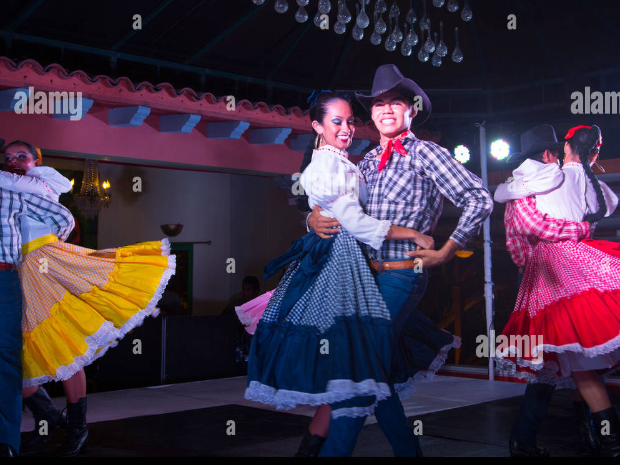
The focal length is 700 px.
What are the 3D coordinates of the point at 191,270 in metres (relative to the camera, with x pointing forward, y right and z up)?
(10.49, -1.76, -0.57)

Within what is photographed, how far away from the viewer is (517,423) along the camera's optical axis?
3.55m

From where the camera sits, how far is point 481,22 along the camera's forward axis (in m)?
7.87

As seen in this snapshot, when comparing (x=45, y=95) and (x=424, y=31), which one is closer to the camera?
(x=45, y=95)

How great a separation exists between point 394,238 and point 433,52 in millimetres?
5692

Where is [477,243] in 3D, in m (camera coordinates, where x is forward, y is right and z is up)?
(9.51, 2.28, -0.14)

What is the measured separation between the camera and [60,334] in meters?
3.88

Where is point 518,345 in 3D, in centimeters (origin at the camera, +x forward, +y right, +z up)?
(347, 104, -56)

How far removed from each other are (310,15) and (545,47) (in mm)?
2800

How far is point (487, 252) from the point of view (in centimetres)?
652

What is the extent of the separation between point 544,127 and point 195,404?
3.41 meters

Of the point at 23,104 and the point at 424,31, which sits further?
the point at 424,31

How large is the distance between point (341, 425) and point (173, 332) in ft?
15.2

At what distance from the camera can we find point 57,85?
5.45 meters

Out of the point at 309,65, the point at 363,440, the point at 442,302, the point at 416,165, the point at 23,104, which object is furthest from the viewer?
the point at 442,302

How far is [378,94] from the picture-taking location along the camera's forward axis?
3.16 metres

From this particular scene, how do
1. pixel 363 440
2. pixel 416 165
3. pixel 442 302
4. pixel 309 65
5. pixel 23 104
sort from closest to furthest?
pixel 416 165
pixel 363 440
pixel 23 104
pixel 309 65
pixel 442 302

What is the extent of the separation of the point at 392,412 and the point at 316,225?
33.0 inches

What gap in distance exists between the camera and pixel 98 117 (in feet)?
20.7

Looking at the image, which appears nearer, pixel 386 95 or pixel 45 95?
pixel 386 95

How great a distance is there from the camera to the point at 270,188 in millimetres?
11276

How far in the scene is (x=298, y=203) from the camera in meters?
3.32

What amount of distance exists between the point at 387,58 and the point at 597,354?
5.59 metres
